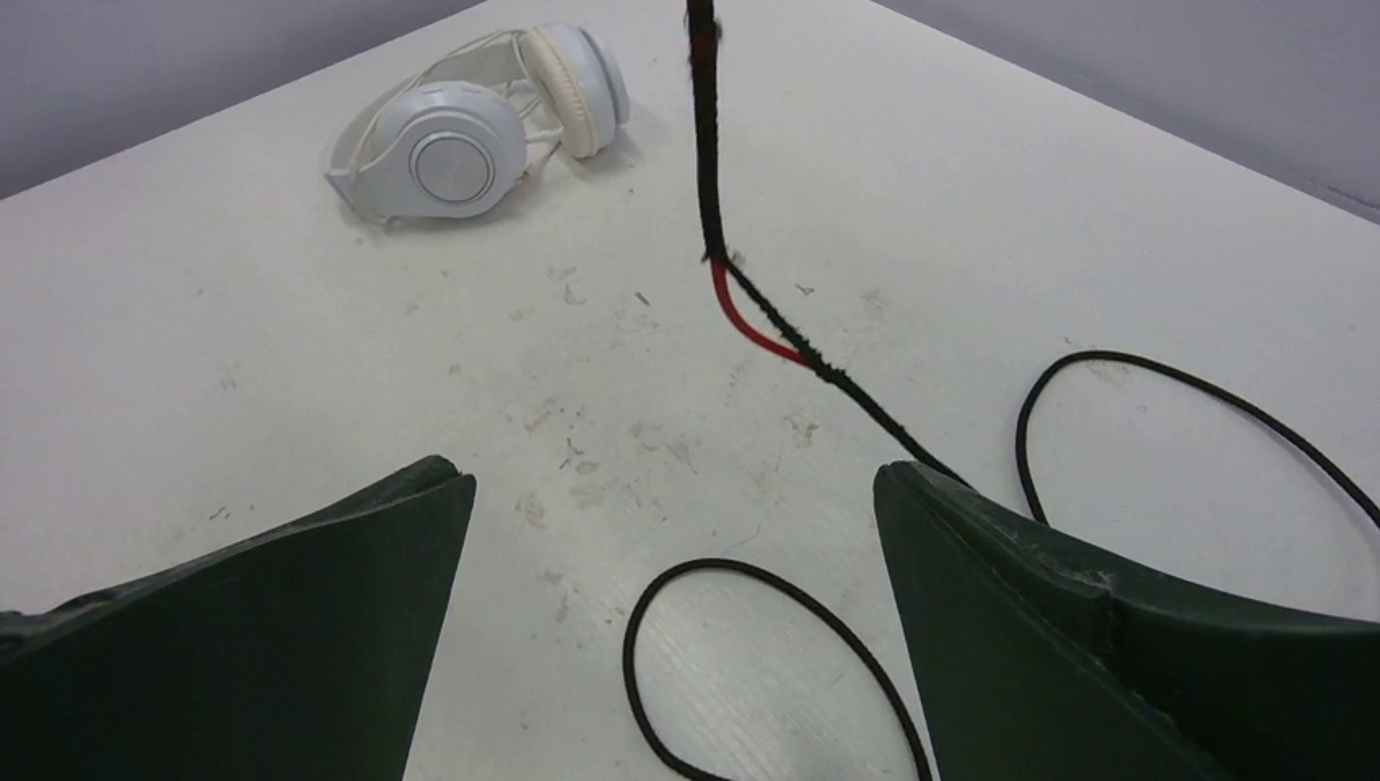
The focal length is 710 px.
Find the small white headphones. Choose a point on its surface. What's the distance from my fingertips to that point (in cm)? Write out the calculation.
Where the fingertips would meet: pixel (670, 476), depth ≈ 14.9 cm
Small white headphones: pixel (428, 155), depth ≈ 40.9 cm
Ahead = object depth − fingertip depth = 40.9 − 14.9 = 26.0 cm
Right of the fingertips ≈ -14.6 cm
Down from the fingertips ≈ -15.4 cm
Straight-line distance = √(ahead² + right² + down²) = √(26.0² + (-14.6)² + (-15.4)²) = 33.6 cm
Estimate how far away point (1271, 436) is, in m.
0.33
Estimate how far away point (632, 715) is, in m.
0.27
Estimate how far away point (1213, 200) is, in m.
0.42
